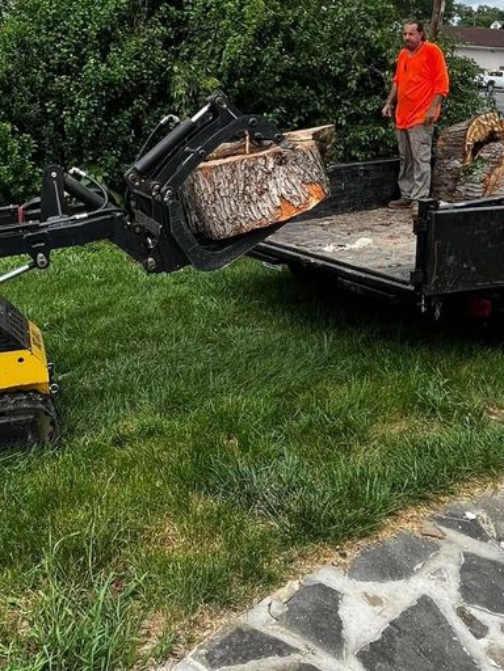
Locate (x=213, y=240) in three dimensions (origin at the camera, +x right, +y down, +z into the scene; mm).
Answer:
(-199, -490, 3657)

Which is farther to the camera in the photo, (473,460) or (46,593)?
(473,460)

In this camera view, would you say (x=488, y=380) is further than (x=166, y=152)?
Yes

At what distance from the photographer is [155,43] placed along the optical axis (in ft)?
27.4

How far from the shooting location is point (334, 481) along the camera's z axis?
344 cm

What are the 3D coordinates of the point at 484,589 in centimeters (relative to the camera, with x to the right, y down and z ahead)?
(86, 92, 296)

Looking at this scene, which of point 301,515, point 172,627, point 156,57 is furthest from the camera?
point 156,57

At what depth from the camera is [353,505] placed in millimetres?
3307

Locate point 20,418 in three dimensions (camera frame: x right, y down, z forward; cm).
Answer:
(-114, 40, 360)

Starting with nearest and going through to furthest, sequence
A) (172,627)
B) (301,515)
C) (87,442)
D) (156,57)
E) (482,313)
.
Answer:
(172,627) < (301,515) < (87,442) < (482,313) < (156,57)

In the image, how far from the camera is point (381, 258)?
16.2 feet

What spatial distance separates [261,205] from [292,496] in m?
1.39

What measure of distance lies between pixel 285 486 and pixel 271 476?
0.09m

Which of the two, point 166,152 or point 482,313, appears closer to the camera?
point 166,152

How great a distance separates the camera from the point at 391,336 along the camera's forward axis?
17.0ft

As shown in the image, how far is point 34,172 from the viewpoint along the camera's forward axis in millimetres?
8417

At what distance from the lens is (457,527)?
130 inches

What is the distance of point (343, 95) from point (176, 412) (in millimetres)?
6156

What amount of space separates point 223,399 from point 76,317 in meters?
1.99

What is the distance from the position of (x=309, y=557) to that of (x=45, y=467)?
4.36 feet

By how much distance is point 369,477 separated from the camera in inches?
137

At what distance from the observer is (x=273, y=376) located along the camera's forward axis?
181 inches

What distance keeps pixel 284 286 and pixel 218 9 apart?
4.08 m
